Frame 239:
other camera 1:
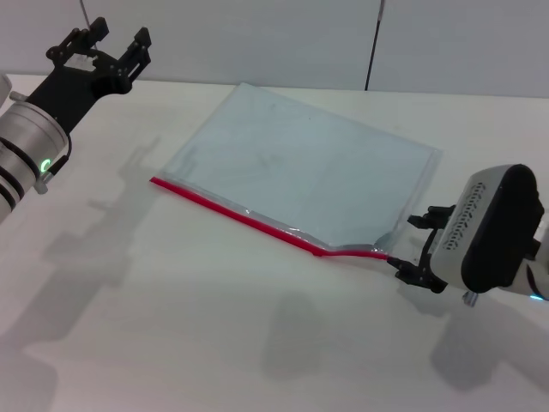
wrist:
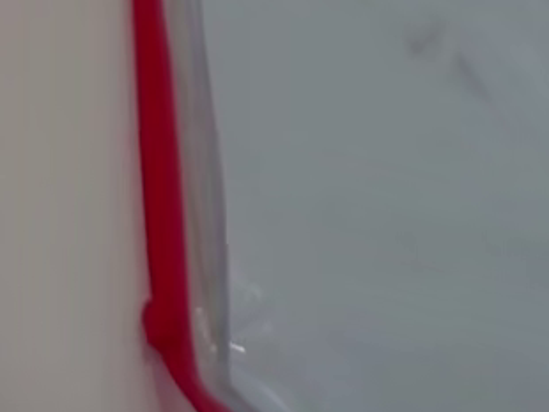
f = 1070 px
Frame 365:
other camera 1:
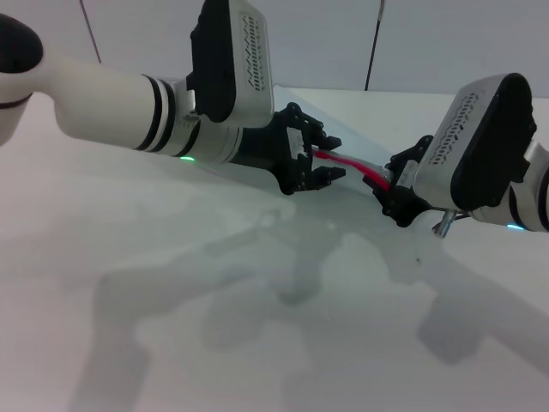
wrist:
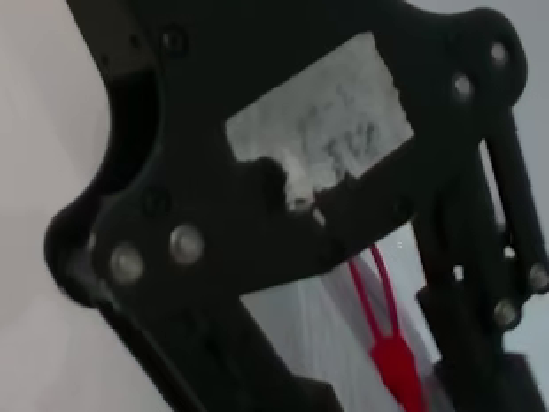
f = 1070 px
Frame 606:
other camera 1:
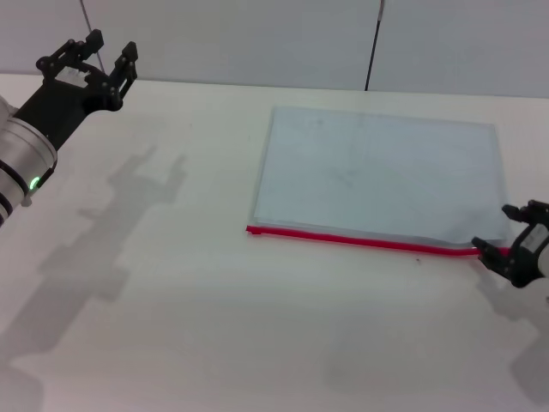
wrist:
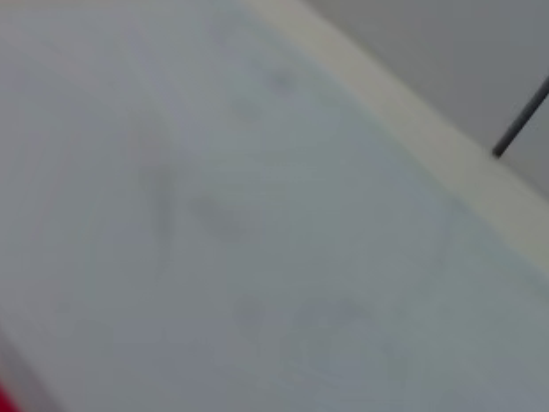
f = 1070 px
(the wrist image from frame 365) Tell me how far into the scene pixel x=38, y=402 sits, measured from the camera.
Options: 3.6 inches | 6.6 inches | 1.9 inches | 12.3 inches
12.3 inches

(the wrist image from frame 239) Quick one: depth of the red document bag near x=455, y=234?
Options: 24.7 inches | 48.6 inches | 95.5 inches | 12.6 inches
12.6 inches

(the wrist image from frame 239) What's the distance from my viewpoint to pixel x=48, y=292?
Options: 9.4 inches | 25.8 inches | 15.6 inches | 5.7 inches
9.4 inches

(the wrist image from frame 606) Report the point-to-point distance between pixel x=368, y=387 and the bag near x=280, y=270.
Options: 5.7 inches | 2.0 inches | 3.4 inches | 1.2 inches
2.0 inches

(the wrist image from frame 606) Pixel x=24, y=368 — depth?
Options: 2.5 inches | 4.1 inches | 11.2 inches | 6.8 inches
11.2 inches

